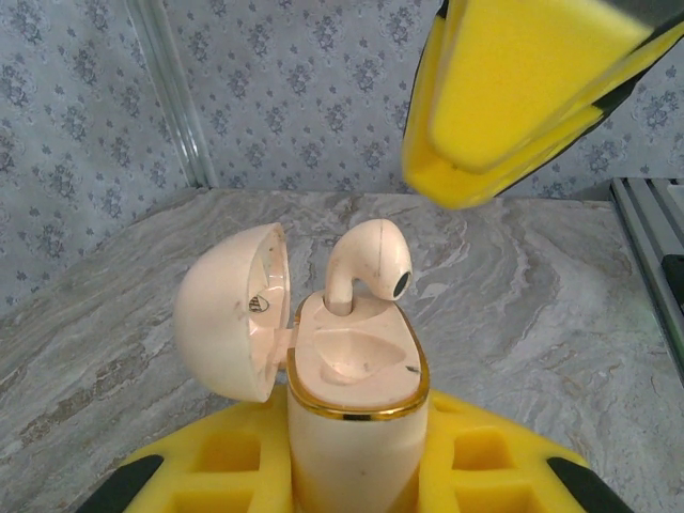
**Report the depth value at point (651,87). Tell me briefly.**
Approximately 543 mm.

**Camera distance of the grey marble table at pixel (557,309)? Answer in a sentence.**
The camera is 404 mm from the grey marble table at pixel (557,309).

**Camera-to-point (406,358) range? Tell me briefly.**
Somewhere near 70 mm.

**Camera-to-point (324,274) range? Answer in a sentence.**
It's 498 mm away.

